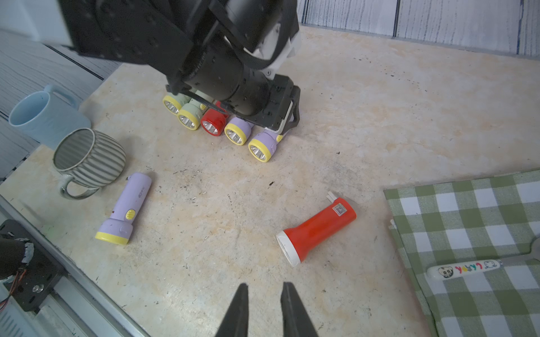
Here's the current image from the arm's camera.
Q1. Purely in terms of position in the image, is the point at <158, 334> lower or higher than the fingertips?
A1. The point at <158, 334> is lower in the image.

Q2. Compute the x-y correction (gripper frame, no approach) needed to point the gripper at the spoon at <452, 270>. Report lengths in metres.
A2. Move 0.222 metres right and 0.104 metres down.

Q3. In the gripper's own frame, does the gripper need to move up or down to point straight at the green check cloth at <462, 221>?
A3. Move down.

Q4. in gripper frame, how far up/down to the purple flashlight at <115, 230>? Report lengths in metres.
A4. Go 0.119 metres down.

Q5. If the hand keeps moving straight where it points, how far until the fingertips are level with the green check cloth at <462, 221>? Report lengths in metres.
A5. Roughly 0.140 metres.

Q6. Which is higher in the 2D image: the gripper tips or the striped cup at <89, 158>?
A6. In the 2D image, the striped cup at <89, 158> appears higher than the gripper tips.

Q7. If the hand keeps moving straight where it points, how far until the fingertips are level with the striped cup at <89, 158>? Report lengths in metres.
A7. Roughly 0.244 metres.

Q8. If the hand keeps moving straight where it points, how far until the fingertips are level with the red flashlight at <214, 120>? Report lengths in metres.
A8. Roughly 0.313 metres.

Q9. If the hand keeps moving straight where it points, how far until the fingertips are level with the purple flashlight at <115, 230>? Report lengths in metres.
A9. Roughly 0.175 metres.

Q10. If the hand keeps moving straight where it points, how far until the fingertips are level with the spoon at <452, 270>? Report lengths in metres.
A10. Roughly 0.096 metres.

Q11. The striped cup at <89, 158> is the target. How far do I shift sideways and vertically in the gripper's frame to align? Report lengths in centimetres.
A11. You'd move 31.3 centimetres left and 2.8 centimetres down.

